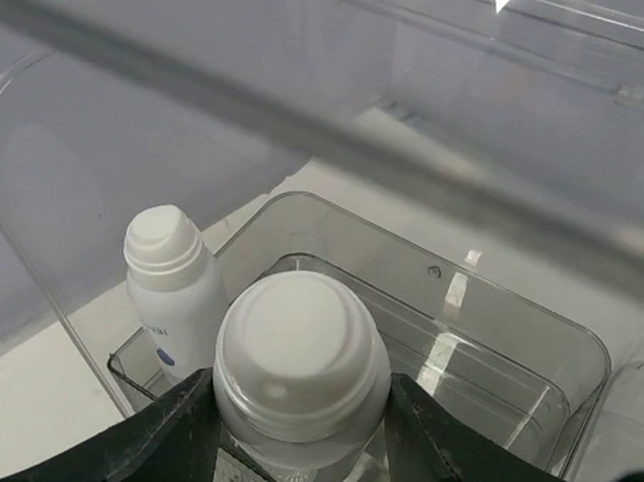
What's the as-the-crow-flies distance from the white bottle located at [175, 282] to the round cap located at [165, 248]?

0.6 inches

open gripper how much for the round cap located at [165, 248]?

1.3 inches

